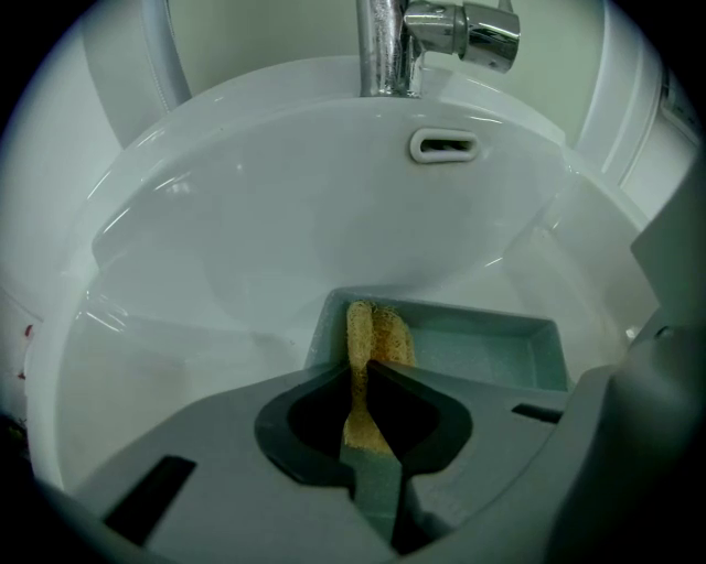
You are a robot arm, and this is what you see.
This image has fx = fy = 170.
Input: whether the spot at pixel (x=237, y=281) is farther from the viewer than the spot at pixel (x=469, y=361)
Output: no
Input: whether the spot at pixel (x=439, y=245) is farther from the viewer than the spot at pixel (x=364, y=393)
Output: yes
Input: whether the spot at pixel (x=277, y=373) is farther from the viewer than the spot at pixel (x=312, y=239)
Output: yes
Input: Camera-to-spot at pixel (x=324, y=264) range? (Unit: metres) Roughly is fine.
Output: 0.10 meters
Input: what's the real distance the spot at pixel (x=277, y=373) to the spot at pixel (x=439, y=245)
(Unit: metres) Roughly is fine.
Output: 0.16 meters
